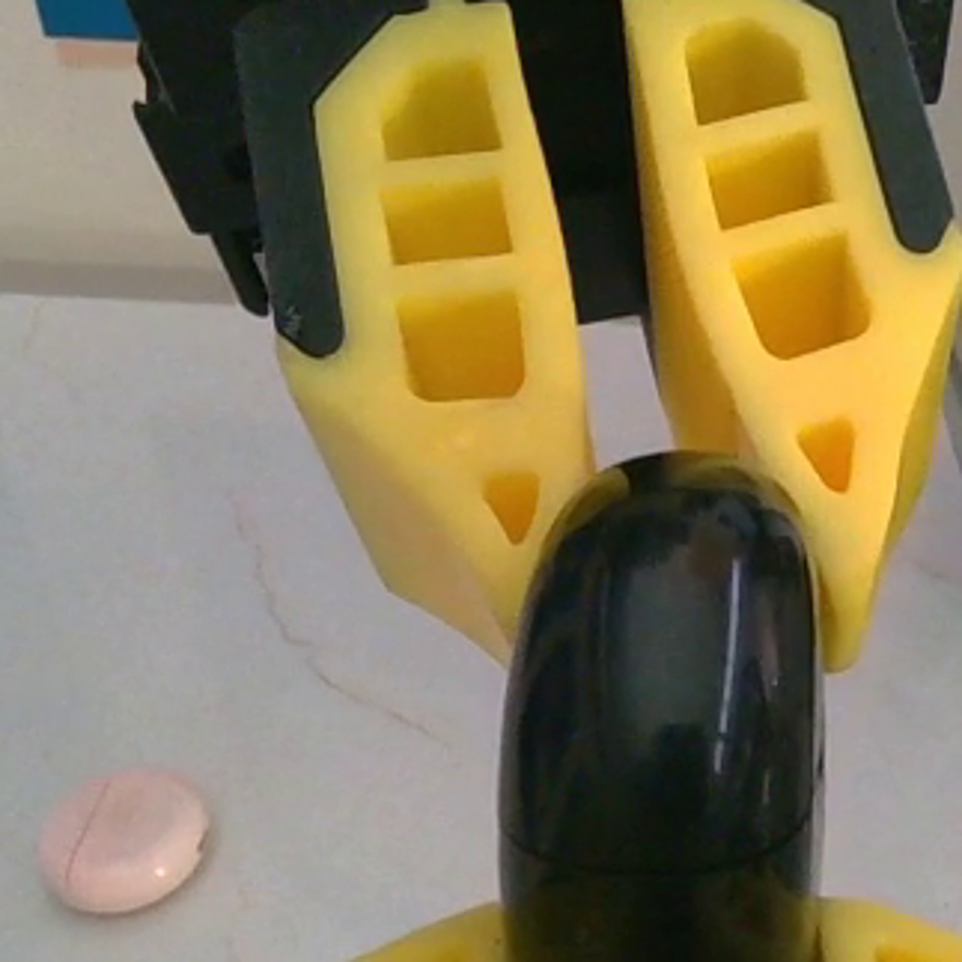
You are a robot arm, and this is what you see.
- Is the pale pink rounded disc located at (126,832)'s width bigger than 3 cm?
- yes
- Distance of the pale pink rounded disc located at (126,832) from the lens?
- 35.6 cm
